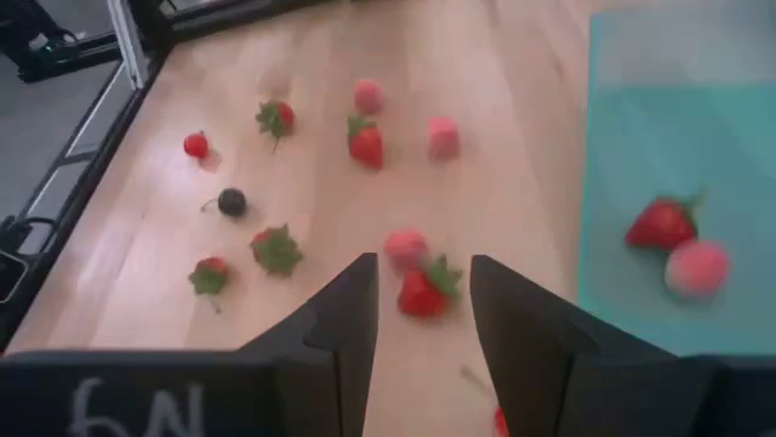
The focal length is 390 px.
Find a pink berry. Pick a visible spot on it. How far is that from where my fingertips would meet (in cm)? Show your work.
Where the fingertips would meet: pixel (424, 283), depth ≈ 10.9 cm
Pink berry: pixel (699, 261), depth ≈ 21.8 cm
Forward = object depth - fingertip depth = 21.8 - 10.9 = 10.9 cm
Right of the fingertips ≈ 16.5 cm
Down from the fingertips ≈ 0.7 cm
Distance = sqrt(forward^2 + right^2 + down^2) = sqrt(10.9^2 + 16.5^2 + 0.7^2) = 19.8 cm
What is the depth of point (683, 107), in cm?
30.5
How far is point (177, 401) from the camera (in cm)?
3.5
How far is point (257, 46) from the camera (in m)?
0.553
